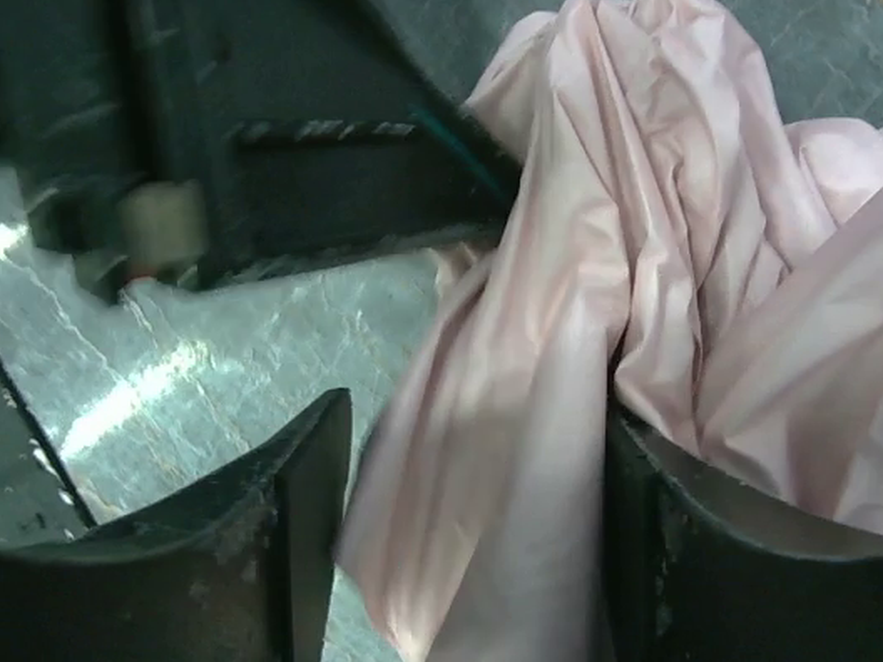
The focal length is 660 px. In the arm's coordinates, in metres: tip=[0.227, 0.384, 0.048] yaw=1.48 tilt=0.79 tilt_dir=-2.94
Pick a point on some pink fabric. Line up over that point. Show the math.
Pink fabric: at (800, 281)
Going straight down, the gripper lands at: (466, 407)
Offset right in the image ≈ 0.069 m
Offset up in the image ≈ 0.028 m
Image right, in the arm's axes = (cos(yaw), sin(yaw)) = (cos(1.48), sin(1.48)) = (0.091, 0.996)
Image up, in the arm's axes = (-sin(yaw), cos(yaw)) = (-0.996, 0.091)
Move = offset right × image right + offset up × image up = 0.069 × (0.091, 0.996) + 0.028 × (-0.996, 0.091) = (-0.022, 0.071) m
New position = tip + move = (0.227, 0.384) + (-0.022, 0.071) = (0.205, 0.455) m
Length of the move = √((-0.022)² + 0.071²) = 0.074 m
Lined up already (within 0.02 m)? 0.074 ≥ 0.02, so no
